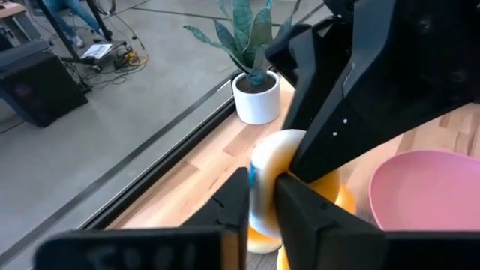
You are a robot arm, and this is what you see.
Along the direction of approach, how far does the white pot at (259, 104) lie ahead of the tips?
About 36.1 cm along the axis.
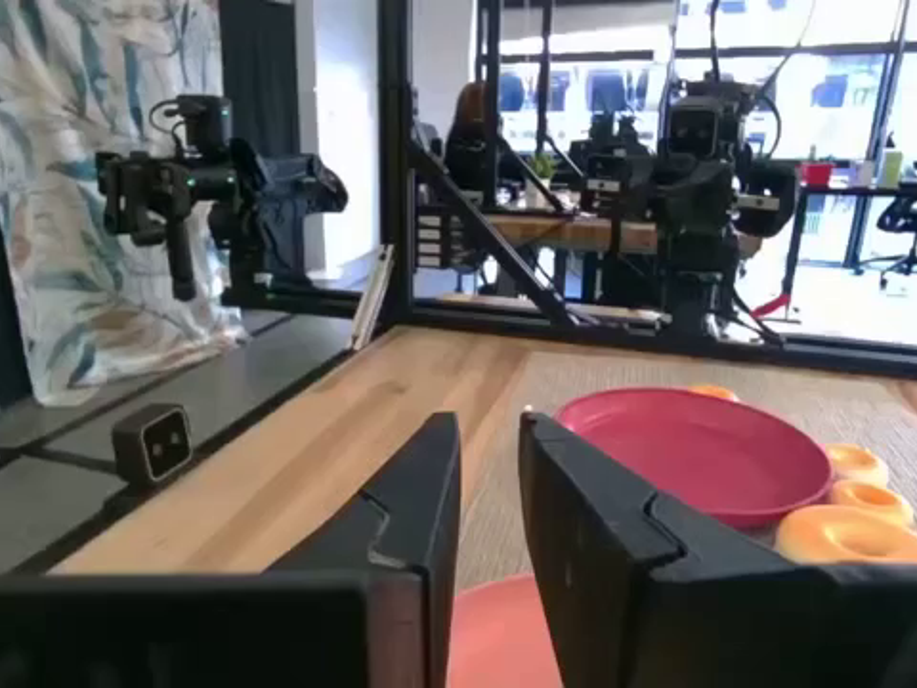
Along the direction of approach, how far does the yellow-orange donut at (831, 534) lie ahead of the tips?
About 19.8 cm along the axis.
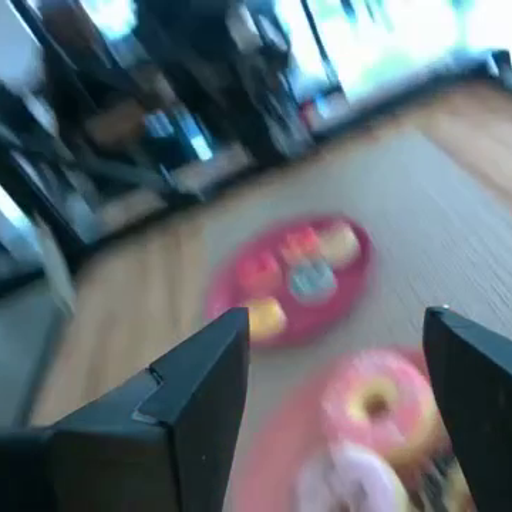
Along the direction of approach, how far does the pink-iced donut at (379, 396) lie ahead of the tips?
About 17.8 cm along the axis.
